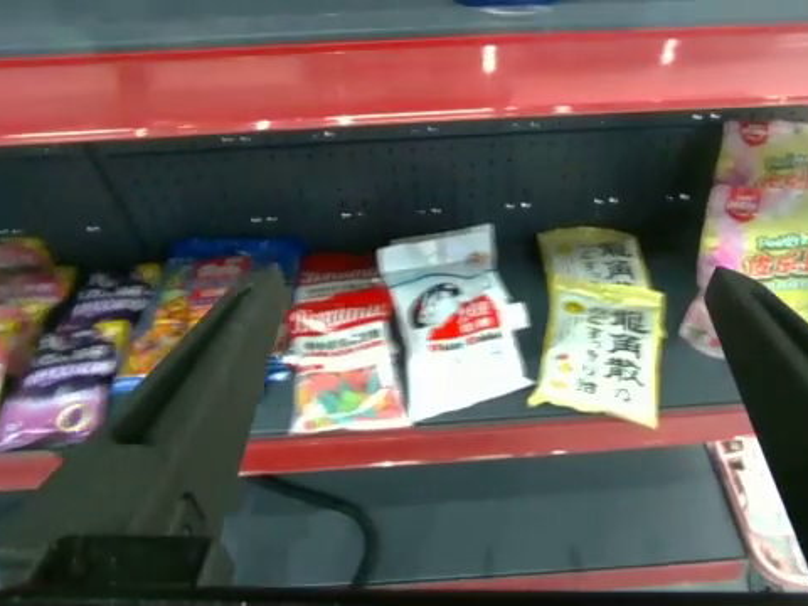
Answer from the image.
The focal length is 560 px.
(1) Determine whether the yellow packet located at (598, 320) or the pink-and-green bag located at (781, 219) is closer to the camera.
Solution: the pink-and-green bag
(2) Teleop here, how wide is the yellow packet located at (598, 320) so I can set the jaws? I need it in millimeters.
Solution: 128 millimeters
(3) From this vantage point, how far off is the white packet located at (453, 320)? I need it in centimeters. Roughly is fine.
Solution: 64 centimeters
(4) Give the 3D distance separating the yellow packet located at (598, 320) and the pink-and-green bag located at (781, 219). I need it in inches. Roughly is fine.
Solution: 8 inches
